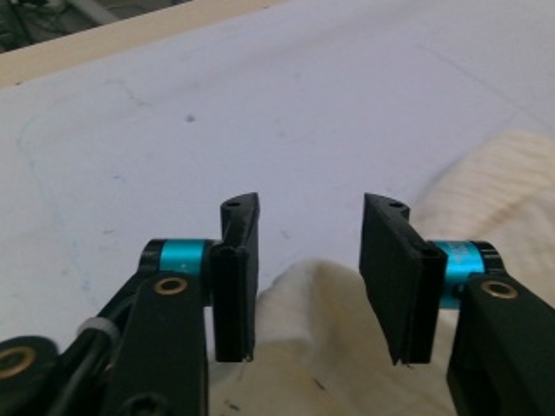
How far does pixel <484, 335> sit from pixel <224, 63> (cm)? 25.5
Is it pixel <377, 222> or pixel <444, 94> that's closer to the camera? pixel <377, 222>
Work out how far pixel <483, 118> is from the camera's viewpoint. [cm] 24.8
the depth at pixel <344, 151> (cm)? 22.4
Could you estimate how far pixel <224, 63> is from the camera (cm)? 27.2
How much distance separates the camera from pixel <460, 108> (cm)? 25.3
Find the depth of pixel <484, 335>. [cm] 6.3
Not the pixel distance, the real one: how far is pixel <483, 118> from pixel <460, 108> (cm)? 1.6
